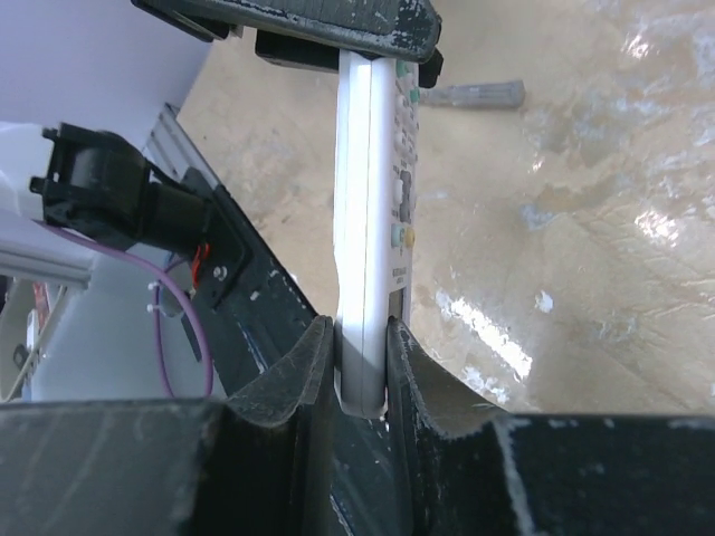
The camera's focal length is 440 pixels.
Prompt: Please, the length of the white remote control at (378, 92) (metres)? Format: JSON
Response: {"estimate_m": 0.106}

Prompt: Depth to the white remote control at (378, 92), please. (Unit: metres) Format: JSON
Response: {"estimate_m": 0.129}

